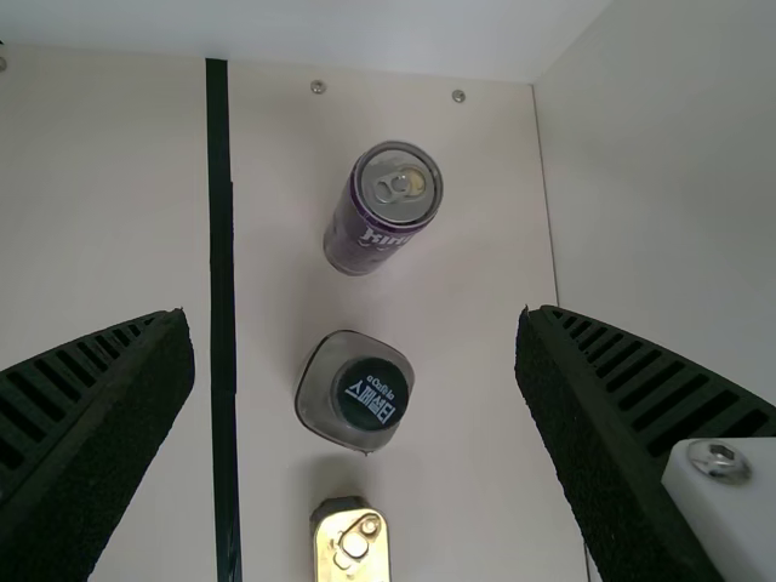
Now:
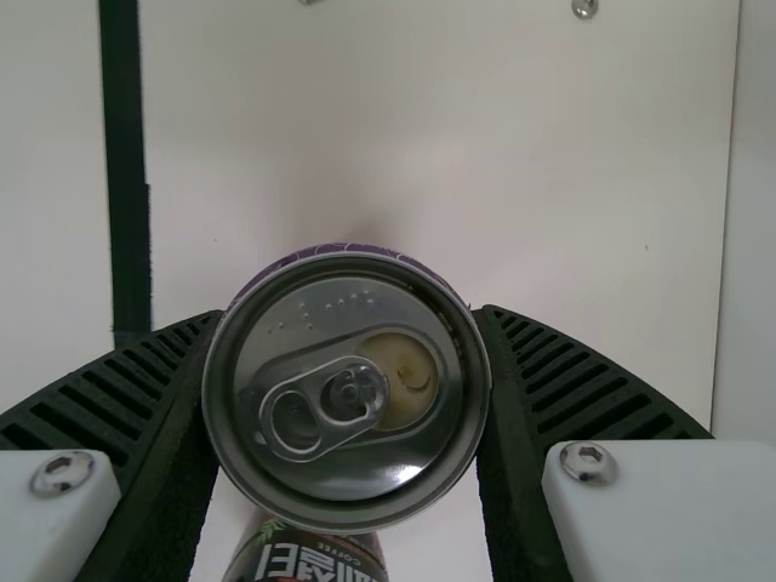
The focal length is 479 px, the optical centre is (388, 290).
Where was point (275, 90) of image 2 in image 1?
[302, 134]
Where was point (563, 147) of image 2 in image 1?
[456, 163]
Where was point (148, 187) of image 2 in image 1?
[232, 183]
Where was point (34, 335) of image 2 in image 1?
[162, 266]
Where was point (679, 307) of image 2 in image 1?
[529, 246]
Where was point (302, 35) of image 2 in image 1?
[315, 107]
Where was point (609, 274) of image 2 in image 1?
[489, 229]
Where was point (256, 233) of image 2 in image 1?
[294, 207]
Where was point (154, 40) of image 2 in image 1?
[236, 108]
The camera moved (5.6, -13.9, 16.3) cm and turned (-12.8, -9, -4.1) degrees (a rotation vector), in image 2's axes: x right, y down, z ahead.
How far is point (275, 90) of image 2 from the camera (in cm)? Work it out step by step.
In image 1: (302, 134)
Lens distortion: small
Without the rotation = (302, 134) rotated by (12.8, 9, 4.1) degrees = (390, 4)
Parallax in x = 390 - 275 = 115 px
Pixels from centre = 390 - 388 = 2 px
Depth = (focal length * move right - pixels from centre * move ahead) / parallax = (479 * 5.6 - 2 * 16.3) / 115 = (2682.4 - 32.6) / 115 = 2649.8 / 115 = 23.0 cm
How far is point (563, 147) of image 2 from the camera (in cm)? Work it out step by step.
In image 1: (456, 163)
Lens distortion: small
Without the rotation = (456, 163) rotated by (12.8, 9, 4.1) degrees = (560, 40)
Parallax in y = 40 - 147 = -107 px
Pixels from centre = 40 - 290 = -250 px
Depth = (focal length * move down - pixels from centre * move ahead) / parallax = (479 * (-13.9) - (-250) * 16.3) / (-107) = (-6658.1 - (-4075)) / (-107) = -2583.1 / (-107) = 24.1 cm
